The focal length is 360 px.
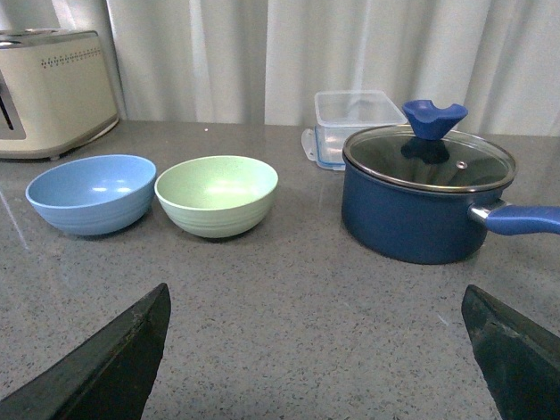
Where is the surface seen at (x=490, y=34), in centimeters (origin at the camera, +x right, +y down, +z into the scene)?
(37.6, -31.3, 62.9)

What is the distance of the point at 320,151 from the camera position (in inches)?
21.75

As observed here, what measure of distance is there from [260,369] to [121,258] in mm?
194

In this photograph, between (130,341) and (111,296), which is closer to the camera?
(130,341)

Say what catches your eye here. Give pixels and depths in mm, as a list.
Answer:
- lidded navy pot [423, 205]: 308 mm

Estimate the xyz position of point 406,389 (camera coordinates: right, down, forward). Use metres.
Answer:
(0.084, 0.119, 0.233)

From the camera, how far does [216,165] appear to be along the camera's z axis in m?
0.441

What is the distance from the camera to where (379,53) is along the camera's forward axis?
25.51 inches

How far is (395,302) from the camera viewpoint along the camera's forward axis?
30.2cm

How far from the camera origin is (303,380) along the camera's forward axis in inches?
9.39

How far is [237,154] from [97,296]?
1.157 ft

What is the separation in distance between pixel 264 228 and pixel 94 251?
17.9cm

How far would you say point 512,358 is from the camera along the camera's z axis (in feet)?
0.264

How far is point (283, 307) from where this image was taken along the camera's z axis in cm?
29.7

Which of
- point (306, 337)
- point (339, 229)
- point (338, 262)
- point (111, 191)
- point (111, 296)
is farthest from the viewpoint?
point (111, 191)

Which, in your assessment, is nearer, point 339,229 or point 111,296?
point 111,296

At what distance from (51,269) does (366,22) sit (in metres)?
0.610

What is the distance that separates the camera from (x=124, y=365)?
75mm
